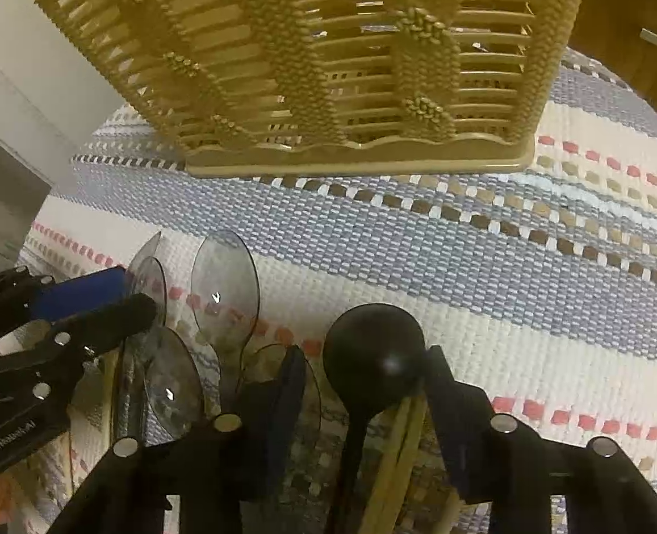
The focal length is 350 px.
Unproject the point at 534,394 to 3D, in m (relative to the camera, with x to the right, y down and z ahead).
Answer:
(0.080, 0.050, 0.112)

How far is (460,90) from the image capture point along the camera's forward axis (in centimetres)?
11.4

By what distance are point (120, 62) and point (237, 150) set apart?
7.9cm

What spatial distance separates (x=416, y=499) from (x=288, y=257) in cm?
12.0

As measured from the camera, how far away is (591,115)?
0.461 feet

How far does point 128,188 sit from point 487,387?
24.5 cm

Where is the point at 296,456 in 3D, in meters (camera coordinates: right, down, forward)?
(-0.015, 0.080, 0.131)

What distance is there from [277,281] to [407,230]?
0.202ft

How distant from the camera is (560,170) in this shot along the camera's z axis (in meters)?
0.136

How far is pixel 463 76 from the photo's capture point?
0.350ft

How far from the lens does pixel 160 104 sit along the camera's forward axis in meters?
0.142

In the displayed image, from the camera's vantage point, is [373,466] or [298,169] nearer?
[373,466]

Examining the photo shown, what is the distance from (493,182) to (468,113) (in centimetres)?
3.6

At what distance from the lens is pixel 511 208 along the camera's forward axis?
13.7 cm

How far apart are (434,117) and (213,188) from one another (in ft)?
0.401

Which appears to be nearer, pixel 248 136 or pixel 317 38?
pixel 317 38

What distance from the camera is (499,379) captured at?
118 millimetres

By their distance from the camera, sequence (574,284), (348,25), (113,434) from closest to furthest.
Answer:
1. (348,25)
2. (574,284)
3. (113,434)

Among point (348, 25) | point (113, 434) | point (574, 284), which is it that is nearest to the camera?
point (348, 25)

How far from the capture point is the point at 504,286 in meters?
0.128

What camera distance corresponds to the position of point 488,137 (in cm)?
13.4

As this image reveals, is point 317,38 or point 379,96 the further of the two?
point 379,96

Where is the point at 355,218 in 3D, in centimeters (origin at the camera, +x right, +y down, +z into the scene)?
(1.2, -2.2, 15.5)
